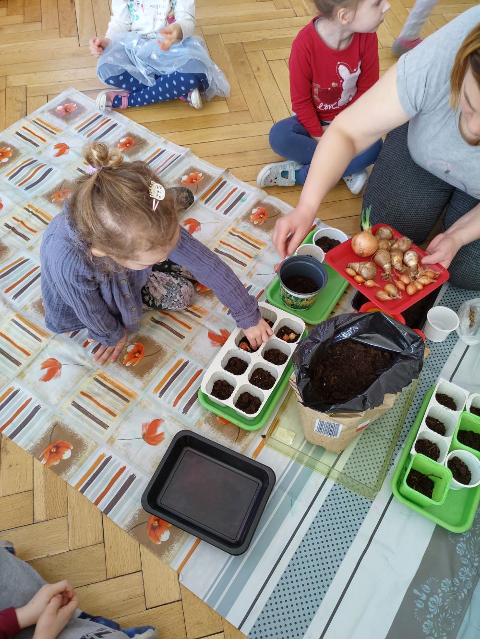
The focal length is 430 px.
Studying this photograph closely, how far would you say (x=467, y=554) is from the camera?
99cm

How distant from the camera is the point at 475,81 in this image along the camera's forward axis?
30.0 inches

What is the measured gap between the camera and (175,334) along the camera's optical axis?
127cm

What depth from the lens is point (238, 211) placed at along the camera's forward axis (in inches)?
59.1

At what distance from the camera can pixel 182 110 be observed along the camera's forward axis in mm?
1760

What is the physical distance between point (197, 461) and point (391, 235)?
82 centimetres

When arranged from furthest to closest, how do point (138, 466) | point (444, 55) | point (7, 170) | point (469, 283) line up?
point (7, 170) > point (469, 283) > point (138, 466) > point (444, 55)

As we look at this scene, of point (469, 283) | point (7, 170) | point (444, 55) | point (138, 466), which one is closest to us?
point (444, 55)

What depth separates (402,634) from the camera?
0.92 meters

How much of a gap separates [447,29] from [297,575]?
4.08 ft

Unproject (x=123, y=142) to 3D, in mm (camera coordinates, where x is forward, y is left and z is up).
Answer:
(1629, 438, 669)

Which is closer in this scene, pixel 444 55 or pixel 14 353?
pixel 444 55

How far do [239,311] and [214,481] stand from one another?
427 mm

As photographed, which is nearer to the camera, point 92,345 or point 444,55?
point 444,55

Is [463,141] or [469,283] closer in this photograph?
[463,141]

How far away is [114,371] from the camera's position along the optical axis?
1213 millimetres

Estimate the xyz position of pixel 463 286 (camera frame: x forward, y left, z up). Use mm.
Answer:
(1327, -685, 100)

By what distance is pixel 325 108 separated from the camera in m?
1.49

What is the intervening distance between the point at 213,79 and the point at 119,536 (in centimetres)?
162

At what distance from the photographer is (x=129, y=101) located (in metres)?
1.72

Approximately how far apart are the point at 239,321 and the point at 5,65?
1.62 meters

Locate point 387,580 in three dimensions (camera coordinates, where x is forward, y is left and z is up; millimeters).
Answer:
(971, -331, -587)

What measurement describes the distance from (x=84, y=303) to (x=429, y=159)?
951mm
